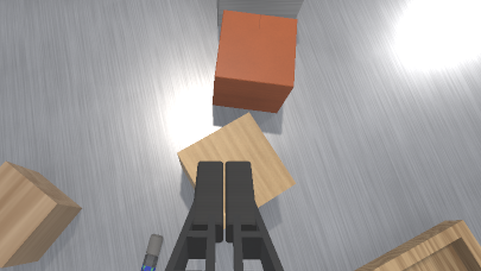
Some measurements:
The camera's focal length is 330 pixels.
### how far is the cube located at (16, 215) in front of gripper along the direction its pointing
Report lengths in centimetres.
Approximately 1.4 cm.

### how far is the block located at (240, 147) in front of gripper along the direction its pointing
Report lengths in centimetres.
Approximately 3.8 cm.

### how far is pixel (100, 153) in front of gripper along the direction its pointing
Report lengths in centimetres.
Approximately 6.5 cm.

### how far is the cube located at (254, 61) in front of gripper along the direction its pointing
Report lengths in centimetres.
Approximately 7.3 cm.

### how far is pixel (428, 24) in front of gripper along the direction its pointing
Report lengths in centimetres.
Approximately 14.8 cm.

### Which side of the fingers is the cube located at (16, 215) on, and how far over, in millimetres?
Left by 95 mm.

